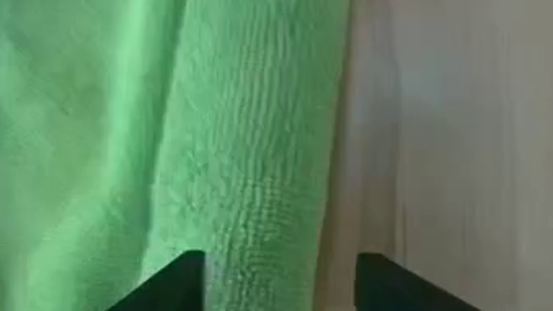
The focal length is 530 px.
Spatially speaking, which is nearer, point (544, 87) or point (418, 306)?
point (418, 306)

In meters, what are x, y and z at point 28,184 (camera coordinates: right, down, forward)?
(-0.079, 0.009, 0.162)

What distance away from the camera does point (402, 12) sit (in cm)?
15.8

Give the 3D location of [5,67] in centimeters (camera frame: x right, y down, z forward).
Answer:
(-9.0, -2.9, 17.1)

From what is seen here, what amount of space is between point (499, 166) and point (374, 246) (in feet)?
0.130

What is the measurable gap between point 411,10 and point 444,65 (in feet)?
0.063

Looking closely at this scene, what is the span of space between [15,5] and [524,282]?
17.6 centimetres

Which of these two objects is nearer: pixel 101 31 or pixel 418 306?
pixel 418 306

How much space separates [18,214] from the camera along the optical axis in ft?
0.526

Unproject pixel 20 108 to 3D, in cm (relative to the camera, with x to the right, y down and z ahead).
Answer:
(-8.3, -1.5, 16.7)

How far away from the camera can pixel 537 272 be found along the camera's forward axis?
13.9cm

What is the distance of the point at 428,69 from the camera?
154 mm

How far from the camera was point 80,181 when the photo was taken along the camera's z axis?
157 millimetres

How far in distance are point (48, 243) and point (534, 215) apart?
13.8cm

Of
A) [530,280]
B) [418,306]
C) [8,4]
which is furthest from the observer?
[8,4]

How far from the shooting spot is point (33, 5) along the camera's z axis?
0.564ft

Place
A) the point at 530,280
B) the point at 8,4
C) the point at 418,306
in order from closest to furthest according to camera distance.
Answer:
the point at 418,306
the point at 530,280
the point at 8,4

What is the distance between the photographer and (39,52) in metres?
0.169

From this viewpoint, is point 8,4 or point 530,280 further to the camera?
point 8,4

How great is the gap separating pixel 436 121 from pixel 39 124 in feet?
0.395

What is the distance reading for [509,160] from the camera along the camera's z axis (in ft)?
0.478

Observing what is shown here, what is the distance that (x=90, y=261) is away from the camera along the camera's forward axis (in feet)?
0.482
